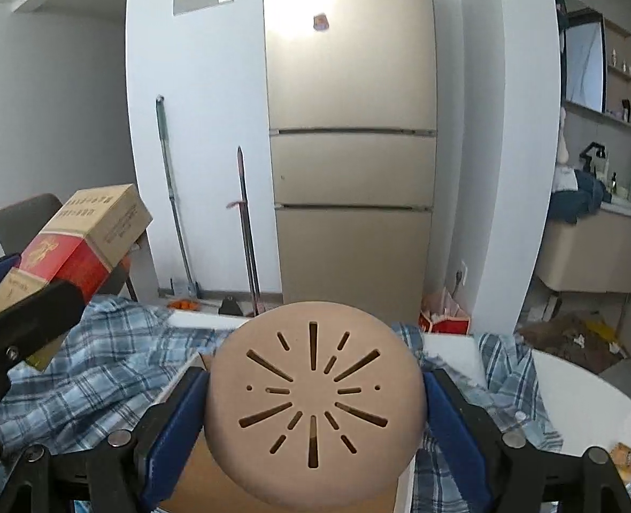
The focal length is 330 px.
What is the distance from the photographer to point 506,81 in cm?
87.0

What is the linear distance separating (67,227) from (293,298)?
112.7 centimetres

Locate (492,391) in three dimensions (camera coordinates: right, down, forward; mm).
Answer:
(208, 153, 319)

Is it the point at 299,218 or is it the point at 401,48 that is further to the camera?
the point at 299,218

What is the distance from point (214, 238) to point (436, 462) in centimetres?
166.1

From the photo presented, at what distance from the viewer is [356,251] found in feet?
3.664

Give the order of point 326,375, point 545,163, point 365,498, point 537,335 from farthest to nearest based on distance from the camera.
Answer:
point 537,335
point 545,163
point 326,375
point 365,498

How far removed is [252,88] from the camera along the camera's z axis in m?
1.387

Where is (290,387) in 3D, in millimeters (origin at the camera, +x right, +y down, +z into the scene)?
(-9, 45, 107)

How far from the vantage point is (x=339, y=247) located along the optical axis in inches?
44.17

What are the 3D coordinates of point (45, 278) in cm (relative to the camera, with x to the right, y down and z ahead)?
(-10.6, 0.6, 9.6)

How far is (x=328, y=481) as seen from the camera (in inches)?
3.20

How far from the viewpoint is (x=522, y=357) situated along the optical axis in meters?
0.342

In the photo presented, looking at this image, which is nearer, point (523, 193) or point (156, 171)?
point (523, 193)

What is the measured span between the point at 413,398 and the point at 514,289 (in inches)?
53.04

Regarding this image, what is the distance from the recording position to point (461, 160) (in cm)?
142.5

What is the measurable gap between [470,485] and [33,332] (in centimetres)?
13.8

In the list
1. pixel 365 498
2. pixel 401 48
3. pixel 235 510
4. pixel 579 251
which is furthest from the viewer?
pixel 579 251

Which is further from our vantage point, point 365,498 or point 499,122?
point 499,122

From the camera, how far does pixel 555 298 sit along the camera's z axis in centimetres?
153.1

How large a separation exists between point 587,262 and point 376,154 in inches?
40.29

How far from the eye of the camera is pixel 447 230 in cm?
158.6

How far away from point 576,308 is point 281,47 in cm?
213.8
